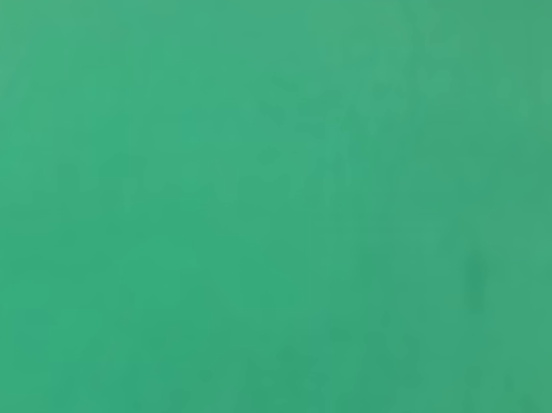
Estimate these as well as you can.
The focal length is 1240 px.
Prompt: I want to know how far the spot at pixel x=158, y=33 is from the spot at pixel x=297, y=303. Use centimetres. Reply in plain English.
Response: About 12.5 centimetres.

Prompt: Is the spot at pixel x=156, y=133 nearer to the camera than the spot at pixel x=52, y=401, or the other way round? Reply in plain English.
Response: That's the spot at pixel x=52, y=401.

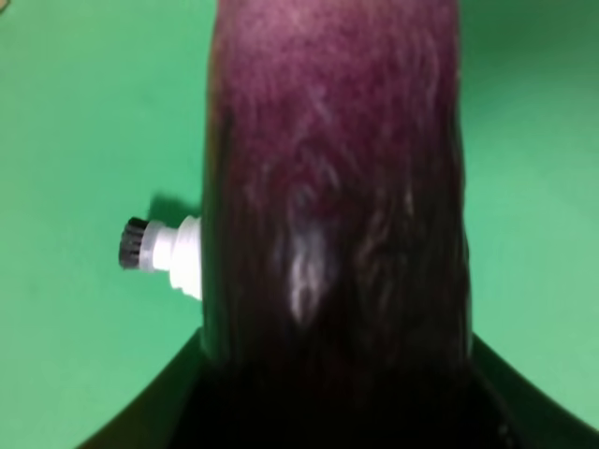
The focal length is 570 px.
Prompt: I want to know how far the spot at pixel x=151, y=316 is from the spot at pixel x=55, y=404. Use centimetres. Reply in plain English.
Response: About 7.6 centimetres.

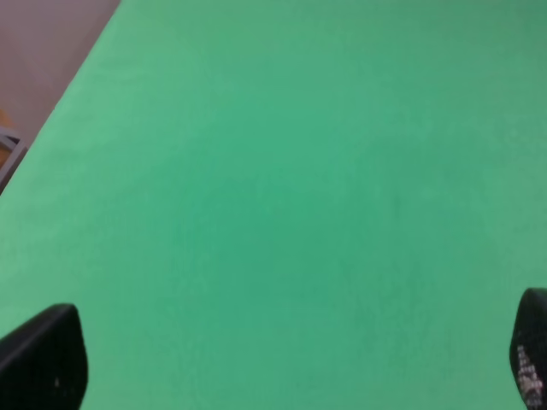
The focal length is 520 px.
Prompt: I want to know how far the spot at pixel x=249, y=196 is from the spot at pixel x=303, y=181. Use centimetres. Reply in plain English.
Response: About 4.6 centimetres.

